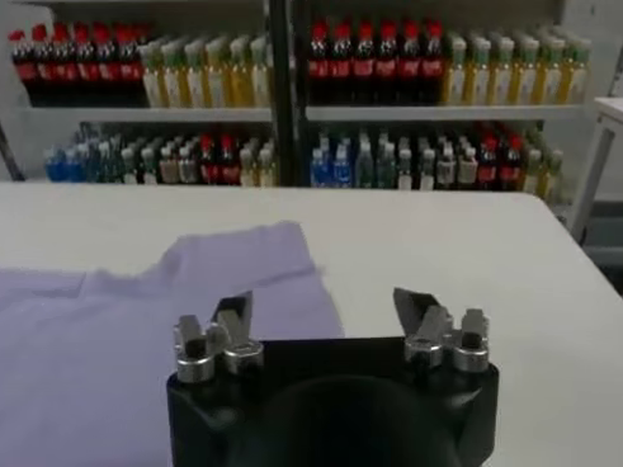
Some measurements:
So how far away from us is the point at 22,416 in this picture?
31 centimetres

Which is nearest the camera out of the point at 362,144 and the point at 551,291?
The point at 551,291

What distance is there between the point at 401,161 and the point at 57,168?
121 centimetres

